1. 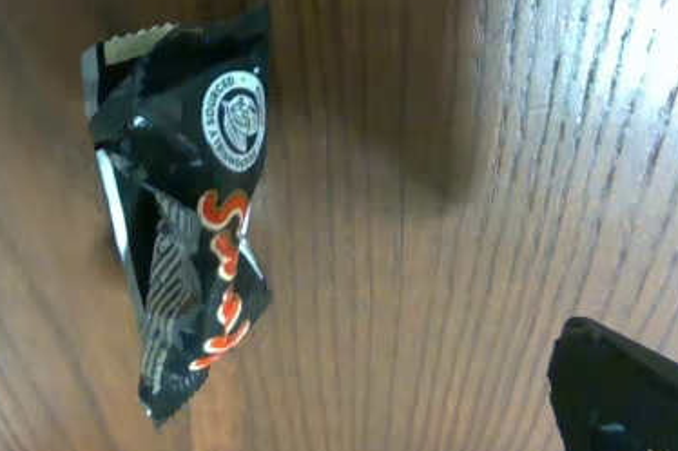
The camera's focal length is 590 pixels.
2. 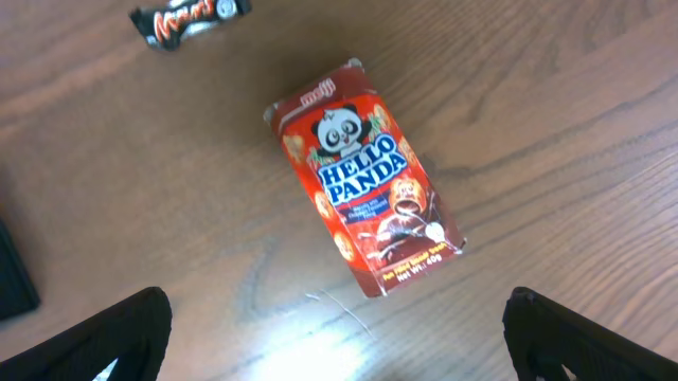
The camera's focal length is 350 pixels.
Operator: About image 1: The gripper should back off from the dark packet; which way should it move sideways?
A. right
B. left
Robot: A. right
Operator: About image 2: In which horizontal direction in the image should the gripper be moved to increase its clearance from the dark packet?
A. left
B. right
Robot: B. right
